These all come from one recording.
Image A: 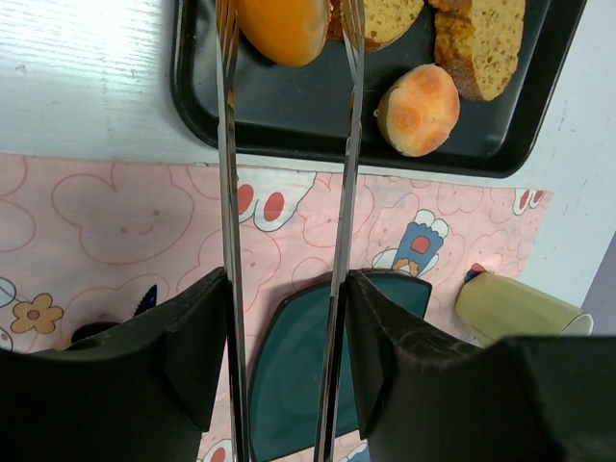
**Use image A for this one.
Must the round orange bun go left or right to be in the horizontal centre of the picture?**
left

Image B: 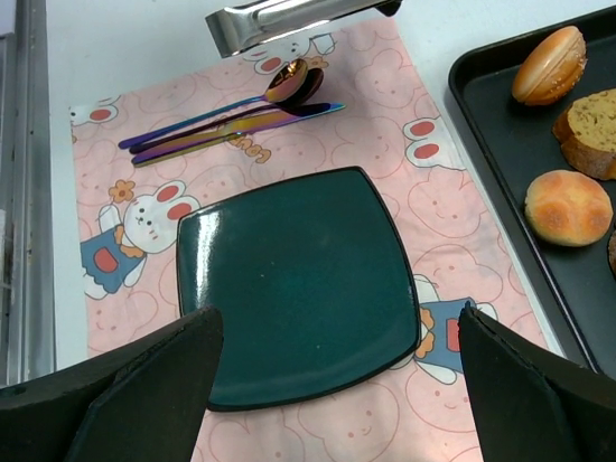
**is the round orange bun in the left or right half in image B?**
right

